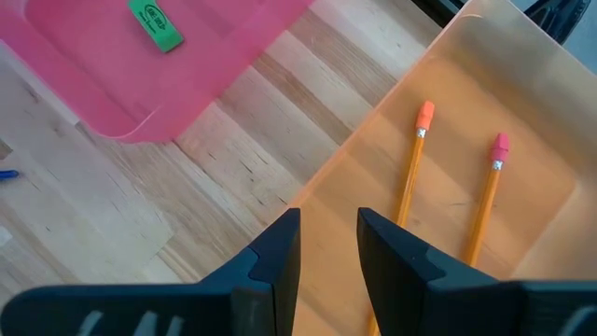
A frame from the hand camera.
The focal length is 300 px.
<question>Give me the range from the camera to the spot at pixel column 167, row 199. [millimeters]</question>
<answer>238 millimeters</answer>
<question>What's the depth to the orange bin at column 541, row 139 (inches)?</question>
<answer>10.2 inches</answer>
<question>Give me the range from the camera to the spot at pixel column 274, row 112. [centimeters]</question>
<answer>25.0 centimeters</answer>
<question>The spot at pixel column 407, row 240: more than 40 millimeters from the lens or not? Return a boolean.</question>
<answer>true</answer>
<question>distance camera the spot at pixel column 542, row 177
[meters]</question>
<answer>0.256 meters</answer>
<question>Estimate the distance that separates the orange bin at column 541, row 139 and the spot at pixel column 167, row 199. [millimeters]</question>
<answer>317 millimeters</answer>
